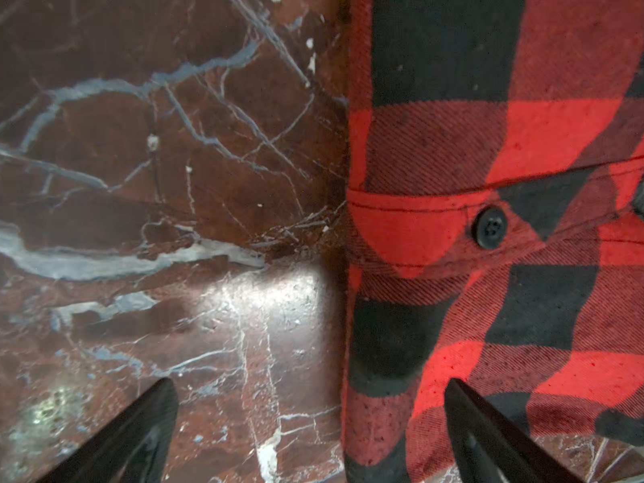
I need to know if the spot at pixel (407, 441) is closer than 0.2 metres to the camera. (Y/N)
Y
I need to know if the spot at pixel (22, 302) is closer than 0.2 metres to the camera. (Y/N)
Y
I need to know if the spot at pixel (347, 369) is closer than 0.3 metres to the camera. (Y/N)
Y
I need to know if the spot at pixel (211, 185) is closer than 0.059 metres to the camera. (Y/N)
N
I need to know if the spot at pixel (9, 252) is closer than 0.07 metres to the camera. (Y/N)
N
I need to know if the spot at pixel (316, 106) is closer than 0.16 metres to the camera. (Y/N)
Y
